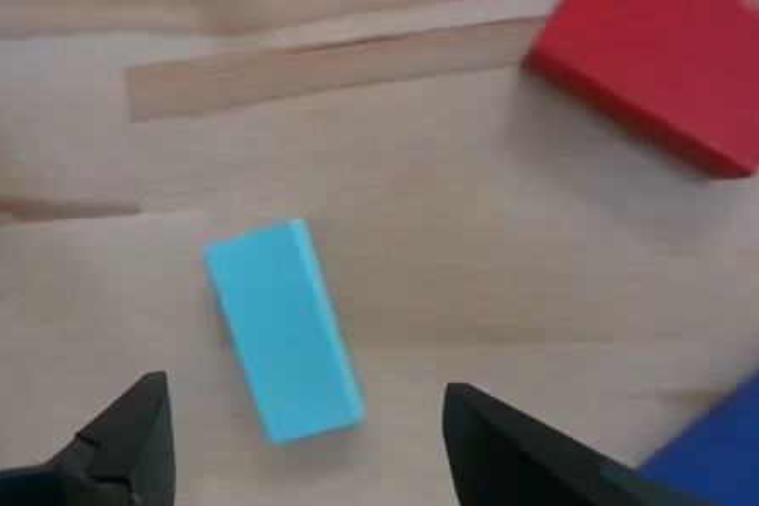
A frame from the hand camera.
What's the actual width across the teal block at x=284, y=329, in cm?
=> 3.1
need distance the red block at x=684, y=77 to the teal block at x=284, y=329
In cm, please.
=> 11.8
Give the true size of the teal block at x=284, y=329 along its longest axis. In cm, please.
=> 6.2
